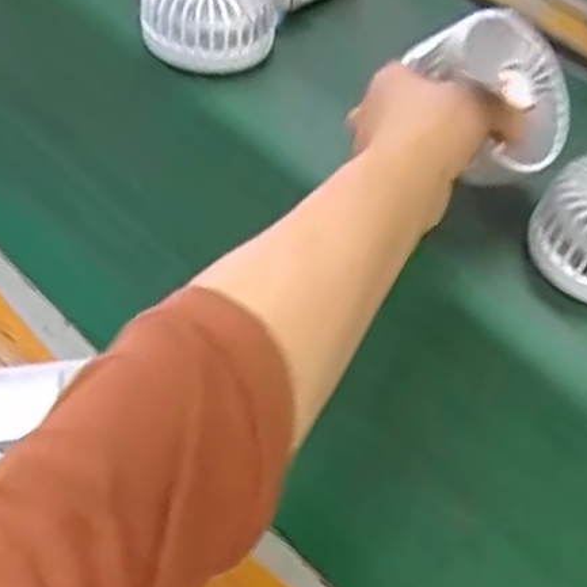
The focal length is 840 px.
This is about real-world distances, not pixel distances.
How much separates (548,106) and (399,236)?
185 mm

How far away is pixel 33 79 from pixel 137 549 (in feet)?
1.593

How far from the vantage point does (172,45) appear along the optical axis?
581 mm

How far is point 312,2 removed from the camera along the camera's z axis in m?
0.629

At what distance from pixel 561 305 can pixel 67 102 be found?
1.215 feet

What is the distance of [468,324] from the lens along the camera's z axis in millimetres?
434

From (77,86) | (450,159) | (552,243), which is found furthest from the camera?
(77,86)

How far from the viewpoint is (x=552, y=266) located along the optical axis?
1.494 ft

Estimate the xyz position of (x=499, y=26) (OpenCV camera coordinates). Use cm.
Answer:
(11.3, -14.3, 47.3)

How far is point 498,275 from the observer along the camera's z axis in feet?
1.520

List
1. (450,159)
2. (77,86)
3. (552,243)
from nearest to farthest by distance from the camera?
(450,159) < (552,243) < (77,86)

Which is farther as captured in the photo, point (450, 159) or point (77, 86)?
point (77, 86)

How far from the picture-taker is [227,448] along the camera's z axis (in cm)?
24.9

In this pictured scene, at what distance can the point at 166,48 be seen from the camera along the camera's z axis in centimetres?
58.4

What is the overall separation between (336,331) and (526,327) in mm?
162

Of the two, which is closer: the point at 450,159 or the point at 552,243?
the point at 450,159

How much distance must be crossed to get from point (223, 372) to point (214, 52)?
37.2 centimetres

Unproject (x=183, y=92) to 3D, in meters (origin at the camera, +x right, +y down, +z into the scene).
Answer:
(-0.076, -0.138, 0.617)

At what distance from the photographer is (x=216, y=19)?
563 mm

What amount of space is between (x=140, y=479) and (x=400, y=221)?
0.177 metres

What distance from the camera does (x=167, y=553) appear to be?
0.736 feet

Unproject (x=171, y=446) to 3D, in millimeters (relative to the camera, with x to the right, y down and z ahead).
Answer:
(-34, 44, 235)
